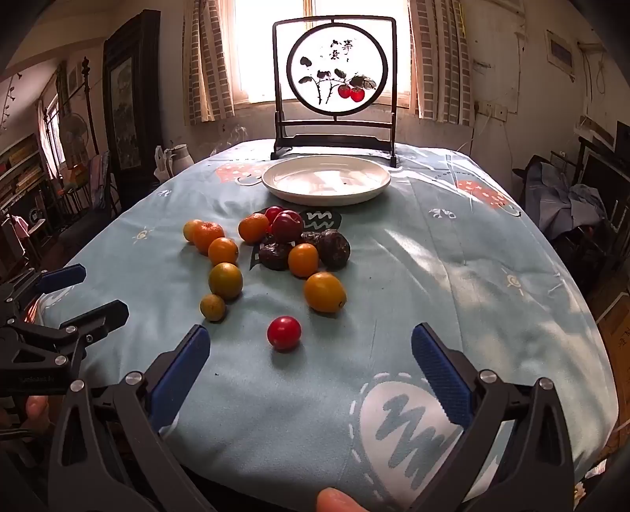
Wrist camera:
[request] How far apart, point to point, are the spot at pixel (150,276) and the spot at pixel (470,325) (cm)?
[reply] Around 39.6 cm, point to point.
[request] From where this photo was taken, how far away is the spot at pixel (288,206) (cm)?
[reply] Looks like 41.3 cm.
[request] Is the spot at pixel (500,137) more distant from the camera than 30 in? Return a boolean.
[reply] true
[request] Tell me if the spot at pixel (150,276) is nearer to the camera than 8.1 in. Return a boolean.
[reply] false
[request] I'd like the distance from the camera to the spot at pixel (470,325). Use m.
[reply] That's 0.195 m.
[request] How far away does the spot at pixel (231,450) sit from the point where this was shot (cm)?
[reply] 11.9 cm from the camera.
